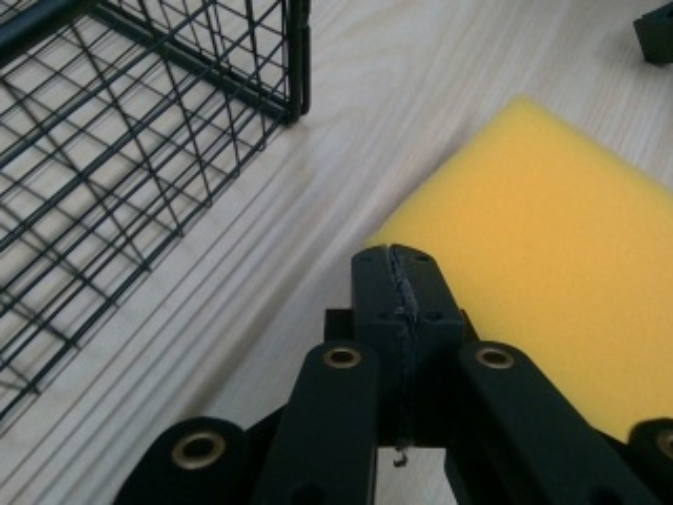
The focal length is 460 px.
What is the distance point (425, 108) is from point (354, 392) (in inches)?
5.10

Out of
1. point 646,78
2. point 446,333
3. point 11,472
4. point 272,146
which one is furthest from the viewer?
point 646,78

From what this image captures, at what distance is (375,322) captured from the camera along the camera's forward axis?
0.243ft

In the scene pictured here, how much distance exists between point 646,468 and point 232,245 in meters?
0.113

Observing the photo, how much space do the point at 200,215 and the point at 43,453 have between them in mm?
73

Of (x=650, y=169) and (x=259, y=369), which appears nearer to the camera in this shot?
(x=259, y=369)

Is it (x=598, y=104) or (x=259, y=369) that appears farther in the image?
(x=598, y=104)

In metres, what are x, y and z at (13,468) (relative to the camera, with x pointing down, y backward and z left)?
(0.052, -0.110, 0.077)

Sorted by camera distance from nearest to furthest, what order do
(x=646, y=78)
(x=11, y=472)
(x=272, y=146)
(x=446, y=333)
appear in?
(x=446, y=333) < (x=11, y=472) < (x=272, y=146) < (x=646, y=78)

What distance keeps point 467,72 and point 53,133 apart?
0.148m

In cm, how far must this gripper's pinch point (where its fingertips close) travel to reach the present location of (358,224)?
3.5

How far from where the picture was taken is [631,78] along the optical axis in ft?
0.578

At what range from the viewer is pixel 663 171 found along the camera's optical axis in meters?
0.158

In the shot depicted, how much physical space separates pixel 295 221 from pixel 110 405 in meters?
0.071

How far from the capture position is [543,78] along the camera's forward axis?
174 millimetres

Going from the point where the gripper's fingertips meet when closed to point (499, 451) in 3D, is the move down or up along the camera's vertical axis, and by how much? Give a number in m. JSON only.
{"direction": "down", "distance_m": 0.017}

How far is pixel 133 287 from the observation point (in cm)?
13.1

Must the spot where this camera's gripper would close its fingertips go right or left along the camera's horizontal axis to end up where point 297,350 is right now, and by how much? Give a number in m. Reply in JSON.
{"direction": "left", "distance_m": 0.023}

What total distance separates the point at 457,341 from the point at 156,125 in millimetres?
128

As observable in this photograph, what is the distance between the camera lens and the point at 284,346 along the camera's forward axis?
4.96 inches

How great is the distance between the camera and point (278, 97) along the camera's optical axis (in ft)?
0.518

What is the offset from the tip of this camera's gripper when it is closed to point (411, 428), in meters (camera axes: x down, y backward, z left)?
(0.022, 0.038, 0.000)

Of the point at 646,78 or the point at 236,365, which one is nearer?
the point at 236,365

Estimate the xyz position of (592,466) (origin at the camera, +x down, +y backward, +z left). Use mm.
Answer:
(23, -48, -27)

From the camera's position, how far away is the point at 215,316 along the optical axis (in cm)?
12.9

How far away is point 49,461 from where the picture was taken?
11.1 cm

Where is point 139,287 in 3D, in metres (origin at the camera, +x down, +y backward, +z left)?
(0.010, -0.131, 0.056)
